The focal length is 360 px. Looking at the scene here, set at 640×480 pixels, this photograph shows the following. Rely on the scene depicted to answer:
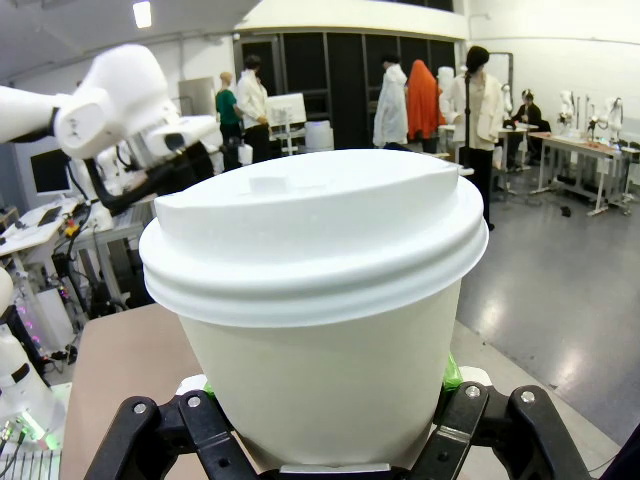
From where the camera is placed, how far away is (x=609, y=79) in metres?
3.95

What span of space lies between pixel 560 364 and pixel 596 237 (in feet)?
7.16

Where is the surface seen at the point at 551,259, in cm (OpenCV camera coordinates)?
(203.5, 10.1, 275.5)

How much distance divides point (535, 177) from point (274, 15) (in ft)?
16.41

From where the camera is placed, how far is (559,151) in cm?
428.0

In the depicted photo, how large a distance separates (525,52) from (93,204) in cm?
696.5

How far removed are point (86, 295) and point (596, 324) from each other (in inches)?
133.42

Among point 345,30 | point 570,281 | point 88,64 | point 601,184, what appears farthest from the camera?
point 345,30

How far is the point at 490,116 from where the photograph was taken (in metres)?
2.60

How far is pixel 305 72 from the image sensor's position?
5.83 m

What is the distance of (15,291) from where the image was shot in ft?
5.71

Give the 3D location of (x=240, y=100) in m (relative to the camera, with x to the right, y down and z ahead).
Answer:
(-0.913, -1.702, 3.915)

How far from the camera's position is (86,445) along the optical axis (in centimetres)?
47.2

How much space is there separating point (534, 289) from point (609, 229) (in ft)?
6.26

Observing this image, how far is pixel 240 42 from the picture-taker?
531.7cm

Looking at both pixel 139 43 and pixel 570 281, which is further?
pixel 139 43

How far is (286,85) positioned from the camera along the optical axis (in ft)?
19.12

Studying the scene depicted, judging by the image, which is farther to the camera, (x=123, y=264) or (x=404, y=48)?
(x=404, y=48)

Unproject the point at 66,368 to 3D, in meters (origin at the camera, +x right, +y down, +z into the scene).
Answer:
(-1.696, 0.807, 1.933)

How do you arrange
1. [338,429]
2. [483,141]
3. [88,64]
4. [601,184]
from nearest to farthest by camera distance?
[338,429] < [483,141] < [601,184] < [88,64]

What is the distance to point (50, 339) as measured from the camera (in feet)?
6.32

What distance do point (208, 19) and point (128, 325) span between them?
515.4 centimetres

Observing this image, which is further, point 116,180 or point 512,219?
point 512,219
